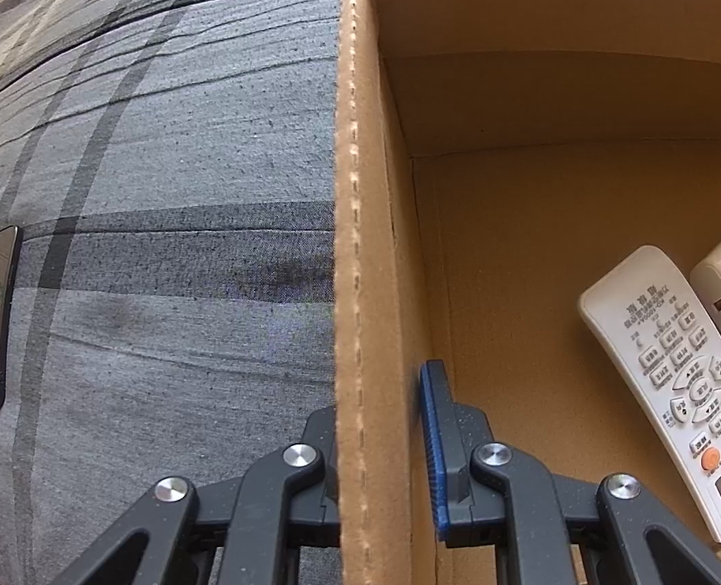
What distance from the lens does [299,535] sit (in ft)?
0.24

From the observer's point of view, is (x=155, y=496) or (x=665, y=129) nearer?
(x=155, y=496)

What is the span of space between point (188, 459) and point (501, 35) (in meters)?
0.22

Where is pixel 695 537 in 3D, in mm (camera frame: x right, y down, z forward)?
(59, 47, 48)

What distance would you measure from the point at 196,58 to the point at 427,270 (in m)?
0.25

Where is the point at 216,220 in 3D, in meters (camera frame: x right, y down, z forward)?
(-0.079, -0.038, 0.218)

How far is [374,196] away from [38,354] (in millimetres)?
262

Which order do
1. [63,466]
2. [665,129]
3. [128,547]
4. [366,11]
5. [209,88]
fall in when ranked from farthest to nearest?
[209,88] > [63,466] > [665,129] > [366,11] > [128,547]

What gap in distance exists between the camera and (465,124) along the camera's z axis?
0.18 m

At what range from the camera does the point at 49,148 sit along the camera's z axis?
0.932 feet

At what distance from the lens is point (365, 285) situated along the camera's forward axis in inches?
2.95

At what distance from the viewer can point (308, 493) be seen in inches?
3.11

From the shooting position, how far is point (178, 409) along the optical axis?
0.616 ft

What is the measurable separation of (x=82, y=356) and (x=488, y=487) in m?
0.23

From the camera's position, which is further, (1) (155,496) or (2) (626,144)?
(2) (626,144)

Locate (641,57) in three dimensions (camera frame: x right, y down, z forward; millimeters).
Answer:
(110, -92, 120)

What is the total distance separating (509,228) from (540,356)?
0.06 meters

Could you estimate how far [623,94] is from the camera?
0.470ft

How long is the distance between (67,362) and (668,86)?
0.35 m

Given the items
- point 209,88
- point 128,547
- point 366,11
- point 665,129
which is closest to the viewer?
point 128,547

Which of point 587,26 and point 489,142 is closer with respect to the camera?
point 587,26

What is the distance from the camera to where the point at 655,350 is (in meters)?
0.13

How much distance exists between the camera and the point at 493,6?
0.11 metres
